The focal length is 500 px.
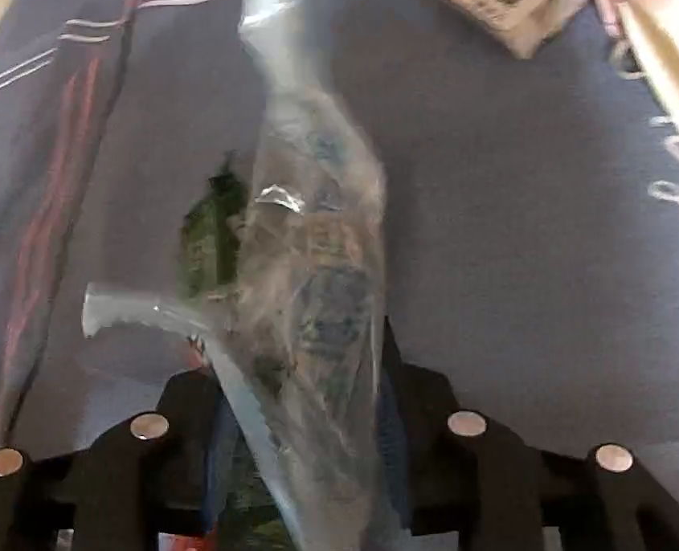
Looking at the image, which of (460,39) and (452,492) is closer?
(452,492)

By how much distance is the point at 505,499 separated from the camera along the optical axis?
0.212 ft

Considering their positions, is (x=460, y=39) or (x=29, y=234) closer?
(x=460, y=39)

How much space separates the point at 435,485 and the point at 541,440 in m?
0.07

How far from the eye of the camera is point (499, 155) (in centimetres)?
16.0

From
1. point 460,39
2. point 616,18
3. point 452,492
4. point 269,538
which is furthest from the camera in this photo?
point 460,39

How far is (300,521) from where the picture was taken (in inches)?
4.60

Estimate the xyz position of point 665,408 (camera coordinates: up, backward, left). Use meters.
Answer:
(-0.042, -0.119, -0.095)

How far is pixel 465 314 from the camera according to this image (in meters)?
0.15

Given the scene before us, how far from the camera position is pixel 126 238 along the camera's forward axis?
0.22 meters

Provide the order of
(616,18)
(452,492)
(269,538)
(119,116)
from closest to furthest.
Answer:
(452,492), (269,538), (616,18), (119,116)

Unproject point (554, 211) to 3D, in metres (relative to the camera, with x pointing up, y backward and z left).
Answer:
(0.019, -0.147, -0.069)

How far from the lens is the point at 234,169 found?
203 millimetres

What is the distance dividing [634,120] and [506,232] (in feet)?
0.20

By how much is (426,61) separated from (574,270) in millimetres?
100

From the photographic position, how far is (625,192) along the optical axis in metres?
0.14

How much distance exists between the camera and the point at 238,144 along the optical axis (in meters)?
0.21

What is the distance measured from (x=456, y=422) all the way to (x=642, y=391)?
8.0 centimetres

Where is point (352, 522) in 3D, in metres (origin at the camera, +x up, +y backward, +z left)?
(-0.070, -0.126, -0.004)

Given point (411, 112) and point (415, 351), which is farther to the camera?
point (411, 112)

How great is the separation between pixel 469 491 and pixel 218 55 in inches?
9.05

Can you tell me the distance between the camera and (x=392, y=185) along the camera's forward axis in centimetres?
17.3

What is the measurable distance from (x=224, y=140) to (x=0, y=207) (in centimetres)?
19.3
